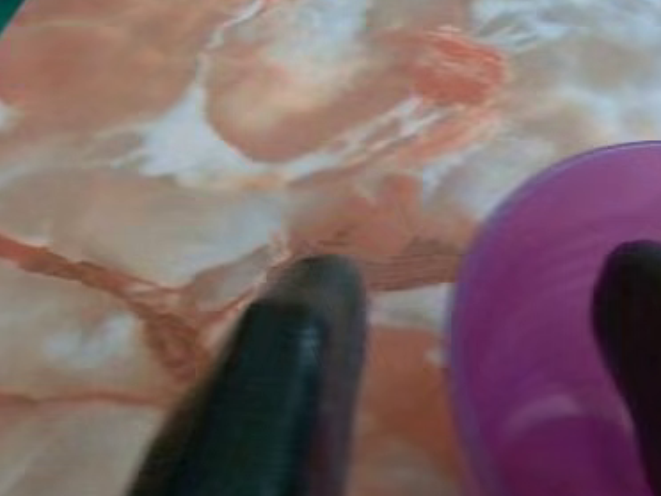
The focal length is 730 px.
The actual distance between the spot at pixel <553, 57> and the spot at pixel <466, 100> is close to 40 millimeters.
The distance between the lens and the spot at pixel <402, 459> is 163 millimeters.
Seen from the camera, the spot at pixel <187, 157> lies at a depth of 228 millimeters.
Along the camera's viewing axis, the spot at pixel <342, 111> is 237 millimeters out.
